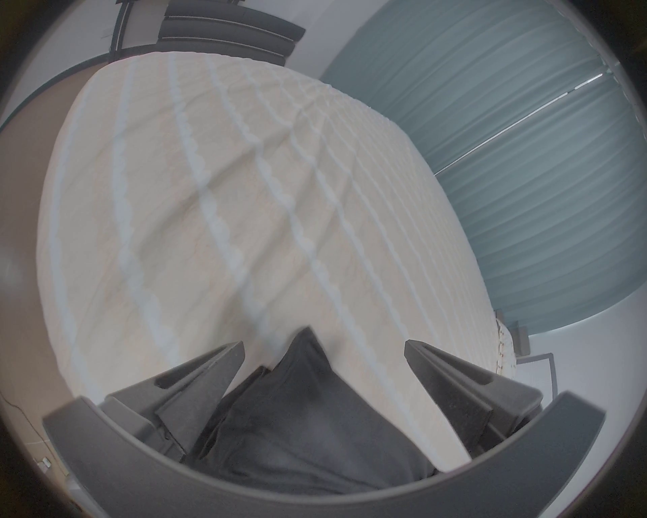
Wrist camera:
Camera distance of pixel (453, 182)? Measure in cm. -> 114.1 centimeters.
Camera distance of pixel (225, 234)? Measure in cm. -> 14.0 centimeters.
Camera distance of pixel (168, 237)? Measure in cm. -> 10.9 centimeters.
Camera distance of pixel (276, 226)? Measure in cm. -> 17.0 centimeters.
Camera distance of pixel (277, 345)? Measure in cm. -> 13.5 centimeters.
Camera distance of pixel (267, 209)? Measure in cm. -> 17.1 centimeters.
